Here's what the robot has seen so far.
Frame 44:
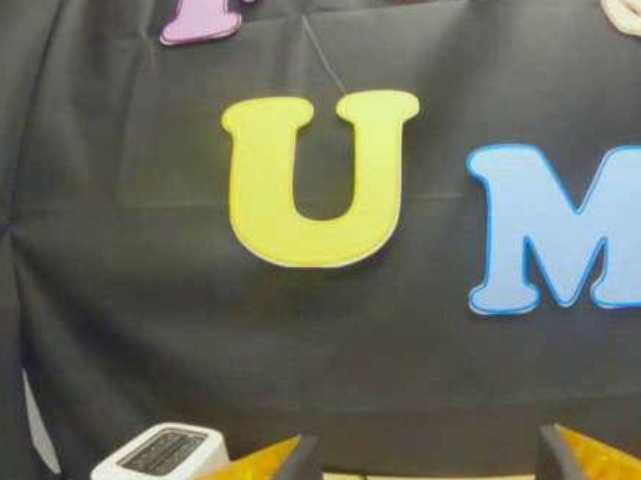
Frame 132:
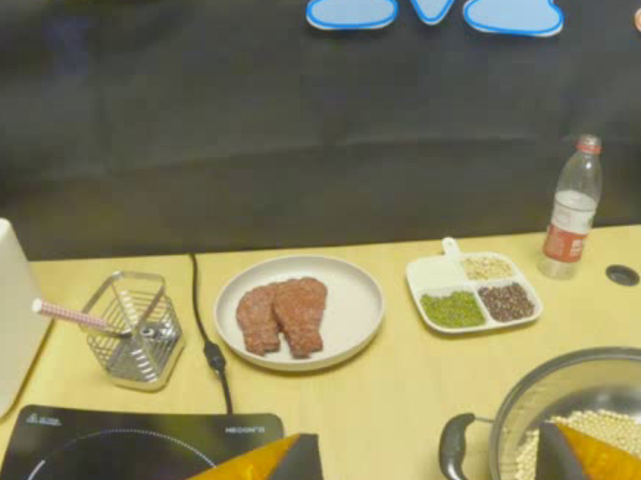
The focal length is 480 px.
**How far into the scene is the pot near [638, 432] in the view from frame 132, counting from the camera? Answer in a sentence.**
It's about 360mm away.

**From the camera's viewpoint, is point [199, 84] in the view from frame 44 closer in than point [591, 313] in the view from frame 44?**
Nope.

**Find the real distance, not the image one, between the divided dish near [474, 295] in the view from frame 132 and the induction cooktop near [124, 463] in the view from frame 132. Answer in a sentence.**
The distance is about 481mm.

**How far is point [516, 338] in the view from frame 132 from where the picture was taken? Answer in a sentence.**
It's roughly 542mm from the lens.

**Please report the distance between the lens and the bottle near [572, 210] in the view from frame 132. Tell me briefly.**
Looks like 583mm.

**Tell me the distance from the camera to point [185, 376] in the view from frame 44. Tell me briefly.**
Depth: 874mm.

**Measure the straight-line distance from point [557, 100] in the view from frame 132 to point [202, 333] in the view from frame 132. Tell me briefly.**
Roughly 644mm.

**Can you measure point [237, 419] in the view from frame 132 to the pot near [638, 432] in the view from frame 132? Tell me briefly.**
401mm

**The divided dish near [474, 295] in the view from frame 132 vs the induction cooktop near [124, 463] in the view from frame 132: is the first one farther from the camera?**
Yep.

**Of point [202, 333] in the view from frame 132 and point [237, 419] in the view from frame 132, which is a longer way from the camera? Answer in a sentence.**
Point [202, 333] in the view from frame 132 is the farther one.

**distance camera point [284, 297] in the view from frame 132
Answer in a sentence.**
It's 596mm away.

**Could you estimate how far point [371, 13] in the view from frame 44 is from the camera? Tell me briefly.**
807mm or so.

